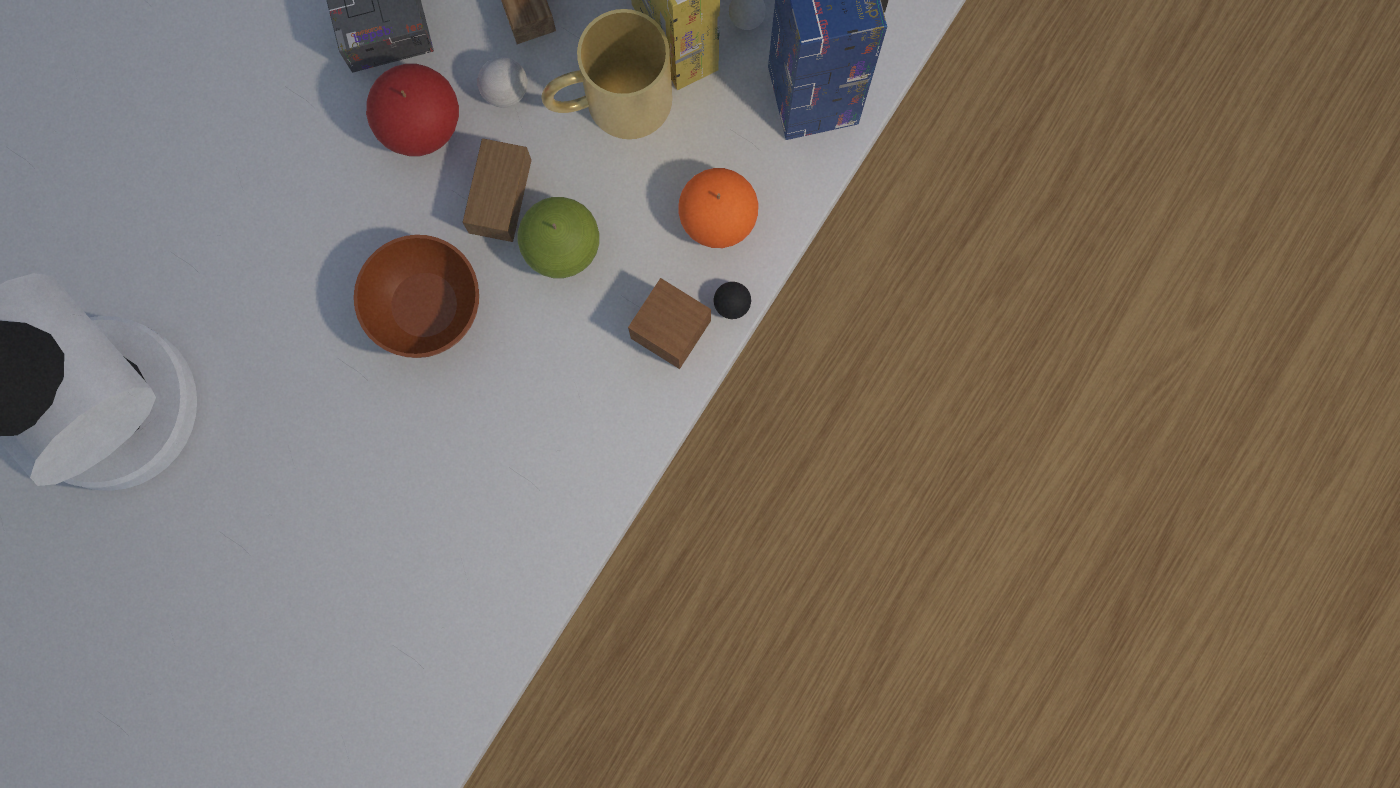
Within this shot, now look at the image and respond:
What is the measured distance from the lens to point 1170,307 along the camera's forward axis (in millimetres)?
2048

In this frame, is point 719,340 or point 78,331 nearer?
point 78,331

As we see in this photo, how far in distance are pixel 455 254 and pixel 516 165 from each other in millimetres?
91

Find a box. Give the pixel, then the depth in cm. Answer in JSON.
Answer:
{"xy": [823, 61], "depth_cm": 119.4}

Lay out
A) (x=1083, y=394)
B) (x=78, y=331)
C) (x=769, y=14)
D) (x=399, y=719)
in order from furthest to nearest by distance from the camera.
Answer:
(x=1083, y=394) → (x=769, y=14) → (x=399, y=719) → (x=78, y=331)

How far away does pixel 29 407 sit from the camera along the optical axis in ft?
3.661

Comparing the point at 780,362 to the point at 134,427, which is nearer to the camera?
the point at 134,427

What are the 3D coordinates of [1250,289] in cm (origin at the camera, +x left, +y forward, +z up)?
(-71.7, 205.1, 13.6)

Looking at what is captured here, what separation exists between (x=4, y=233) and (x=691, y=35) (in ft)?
2.031

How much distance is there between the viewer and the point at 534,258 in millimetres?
1304

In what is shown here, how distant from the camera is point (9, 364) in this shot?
1.086 m

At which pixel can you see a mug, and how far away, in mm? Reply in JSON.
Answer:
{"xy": [622, 68], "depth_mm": 1377}

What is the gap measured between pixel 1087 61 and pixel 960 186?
244 mm

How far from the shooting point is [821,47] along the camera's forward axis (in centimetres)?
116.4

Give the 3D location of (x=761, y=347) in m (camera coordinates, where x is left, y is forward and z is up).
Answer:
(-0.080, 2.042, 0.060)

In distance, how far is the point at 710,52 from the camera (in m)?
1.327

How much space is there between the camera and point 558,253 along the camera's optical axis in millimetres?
1296

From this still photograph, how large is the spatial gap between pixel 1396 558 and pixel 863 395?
27.71 inches

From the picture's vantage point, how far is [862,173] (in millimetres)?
2077
